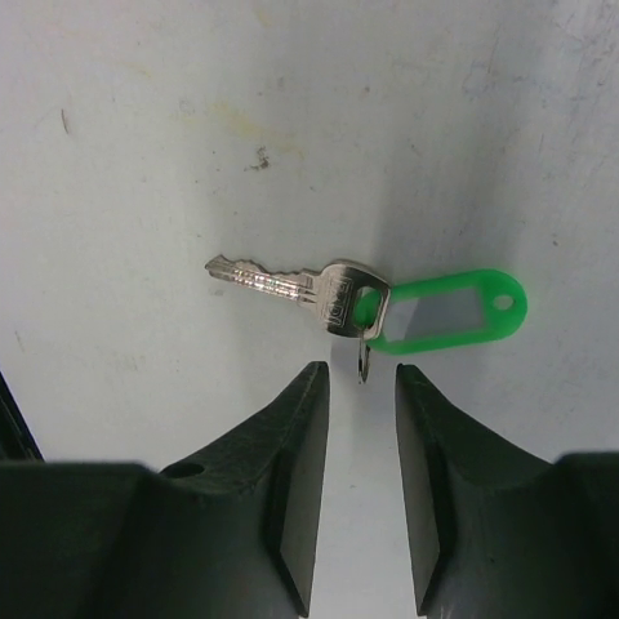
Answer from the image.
Seen from the camera, does reaching the green key located at <491, 302> from its right put the hand between the bare silver key located at <328, 293> and the green key located at <491, 302>? Answer in JSON.
=> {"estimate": "no"}
To tow the green key located at <491, 302> toward the nearer side edge of the picture, do you pull it left? Answer in JSON.
=> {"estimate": "no"}
